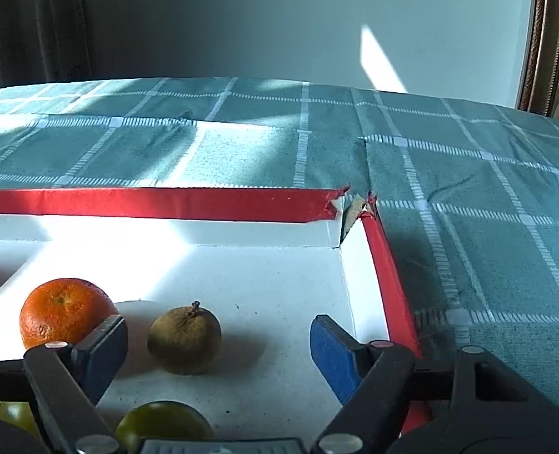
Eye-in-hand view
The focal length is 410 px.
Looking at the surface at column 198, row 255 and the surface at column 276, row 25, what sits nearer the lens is the surface at column 198, row 255.
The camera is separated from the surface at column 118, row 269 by 20.9 centimeters.
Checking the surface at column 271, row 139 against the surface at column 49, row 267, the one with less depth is the surface at column 49, row 267.
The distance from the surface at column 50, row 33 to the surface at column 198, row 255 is 114.9 centimeters.
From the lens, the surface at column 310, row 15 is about 89.2 centimeters away.
